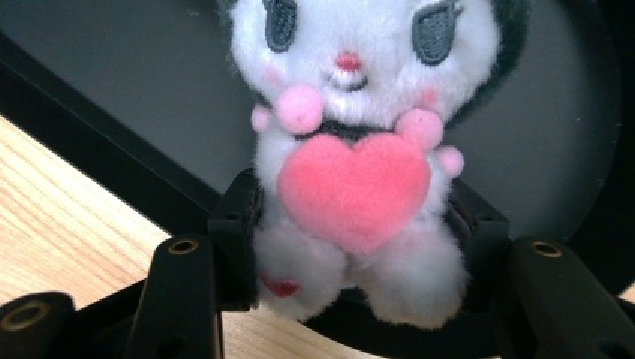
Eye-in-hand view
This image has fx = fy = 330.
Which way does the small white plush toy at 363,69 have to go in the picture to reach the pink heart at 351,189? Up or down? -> Down.
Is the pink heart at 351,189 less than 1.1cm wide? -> No.
